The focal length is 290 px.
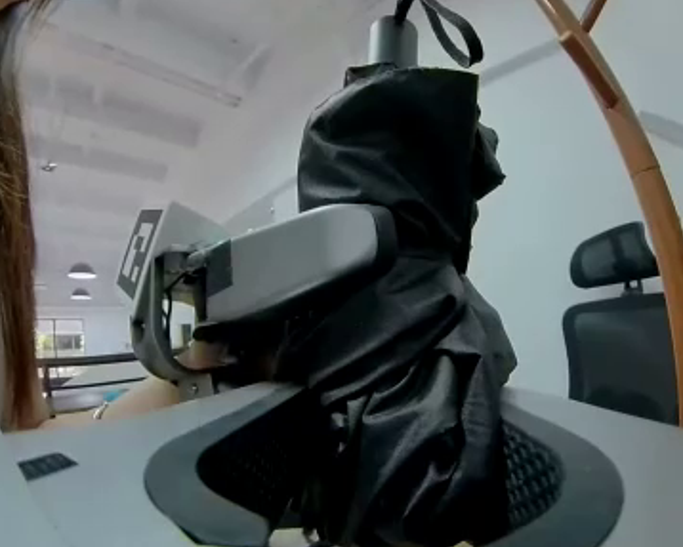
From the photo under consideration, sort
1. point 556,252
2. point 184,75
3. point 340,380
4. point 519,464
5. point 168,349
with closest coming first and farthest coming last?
point 519,464, point 340,380, point 168,349, point 556,252, point 184,75

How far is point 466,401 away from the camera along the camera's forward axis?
0.081 metres

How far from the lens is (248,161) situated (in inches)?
97.01

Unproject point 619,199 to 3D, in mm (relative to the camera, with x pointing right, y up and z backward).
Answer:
(996, 243, -725)

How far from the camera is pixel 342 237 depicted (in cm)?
8.7

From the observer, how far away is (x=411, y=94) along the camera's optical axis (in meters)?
0.090

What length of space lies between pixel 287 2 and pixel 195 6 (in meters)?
0.725

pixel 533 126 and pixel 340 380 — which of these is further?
pixel 533 126

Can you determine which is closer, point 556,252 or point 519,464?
point 519,464

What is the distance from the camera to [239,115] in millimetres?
2647

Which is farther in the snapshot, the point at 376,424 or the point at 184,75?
the point at 184,75

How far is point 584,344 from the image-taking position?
77.3cm

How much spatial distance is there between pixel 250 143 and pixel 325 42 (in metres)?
1.107

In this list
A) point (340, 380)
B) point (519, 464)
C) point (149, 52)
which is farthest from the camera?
point (149, 52)

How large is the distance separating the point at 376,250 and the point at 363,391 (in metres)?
0.046

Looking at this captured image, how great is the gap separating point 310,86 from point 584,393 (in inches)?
95.01

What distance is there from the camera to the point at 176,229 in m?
0.165

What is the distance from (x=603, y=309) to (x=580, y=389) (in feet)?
0.947

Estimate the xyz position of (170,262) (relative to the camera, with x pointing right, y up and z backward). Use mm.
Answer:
(-96, 4, -155)

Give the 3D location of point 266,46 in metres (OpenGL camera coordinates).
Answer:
(-0.748, 1.976, -2.098)

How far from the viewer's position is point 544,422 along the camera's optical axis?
6.5 centimetres

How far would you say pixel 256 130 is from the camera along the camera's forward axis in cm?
238.9

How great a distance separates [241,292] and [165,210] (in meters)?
0.094
